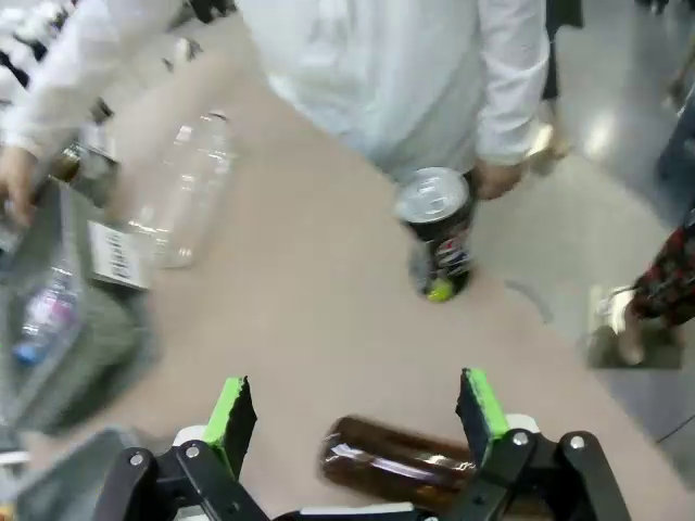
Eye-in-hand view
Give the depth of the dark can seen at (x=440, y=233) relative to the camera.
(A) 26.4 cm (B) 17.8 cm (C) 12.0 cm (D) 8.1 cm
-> (A)
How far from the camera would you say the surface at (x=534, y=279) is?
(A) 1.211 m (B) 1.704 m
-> (A)
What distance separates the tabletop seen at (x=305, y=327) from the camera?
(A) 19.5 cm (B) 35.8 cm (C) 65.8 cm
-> (B)
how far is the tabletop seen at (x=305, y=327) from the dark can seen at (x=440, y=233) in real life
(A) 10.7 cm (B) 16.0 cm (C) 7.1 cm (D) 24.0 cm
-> (B)
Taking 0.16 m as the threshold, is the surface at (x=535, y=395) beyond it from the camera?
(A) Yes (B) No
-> (A)
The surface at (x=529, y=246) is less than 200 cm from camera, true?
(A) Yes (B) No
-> (A)
